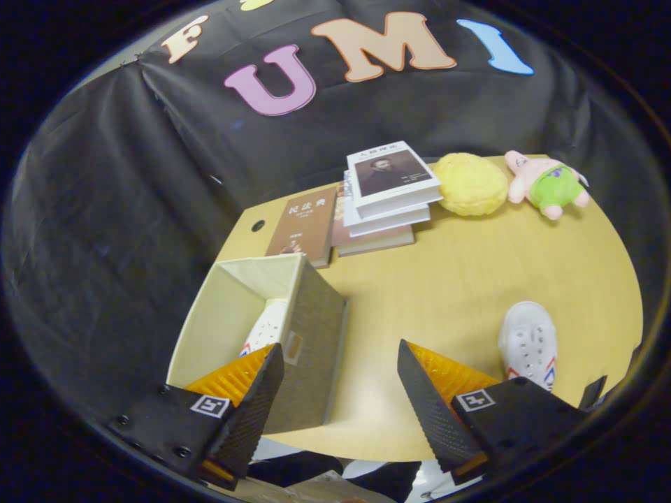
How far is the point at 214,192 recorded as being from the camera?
926 mm

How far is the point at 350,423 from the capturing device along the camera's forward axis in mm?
256

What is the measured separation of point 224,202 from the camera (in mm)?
976

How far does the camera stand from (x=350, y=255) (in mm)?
491

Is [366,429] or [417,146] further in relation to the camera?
[417,146]

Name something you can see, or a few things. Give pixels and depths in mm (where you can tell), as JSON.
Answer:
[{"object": "yellow round cushion", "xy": [470, 184], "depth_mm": 372}, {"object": "storage box", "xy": [315, 336], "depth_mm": 289}, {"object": "pink plush toy", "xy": [546, 184]}, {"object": "pale wooden tabletop", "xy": [448, 279], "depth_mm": 369}]

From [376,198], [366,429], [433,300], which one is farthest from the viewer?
[376,198]

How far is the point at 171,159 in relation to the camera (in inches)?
28.39

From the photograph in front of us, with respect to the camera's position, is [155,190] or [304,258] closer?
[304,258]

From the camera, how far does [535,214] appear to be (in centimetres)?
35.2

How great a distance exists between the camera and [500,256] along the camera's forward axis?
34.7cm

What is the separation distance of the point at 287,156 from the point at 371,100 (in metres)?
0.402

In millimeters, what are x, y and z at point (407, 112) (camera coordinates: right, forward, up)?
(224, 575, 513)

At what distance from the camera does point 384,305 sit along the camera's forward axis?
0.387 metres

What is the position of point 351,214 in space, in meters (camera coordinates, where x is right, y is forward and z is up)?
(0.032, 0.461, 0.086)

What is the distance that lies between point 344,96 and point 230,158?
0.559 m

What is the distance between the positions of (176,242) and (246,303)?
62.6 centimetres

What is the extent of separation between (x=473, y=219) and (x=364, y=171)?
0.905ft
